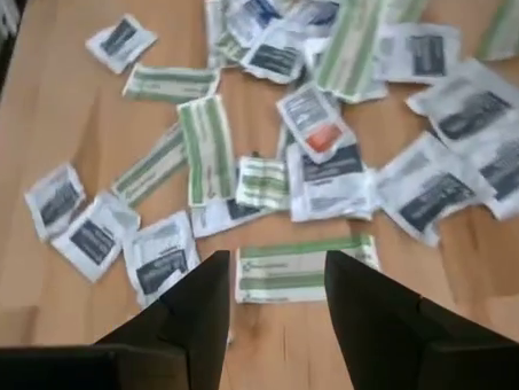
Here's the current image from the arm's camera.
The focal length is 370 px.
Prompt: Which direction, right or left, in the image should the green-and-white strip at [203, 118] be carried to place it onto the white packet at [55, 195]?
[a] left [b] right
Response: a

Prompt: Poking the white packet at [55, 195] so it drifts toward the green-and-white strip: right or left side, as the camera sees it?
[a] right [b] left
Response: b

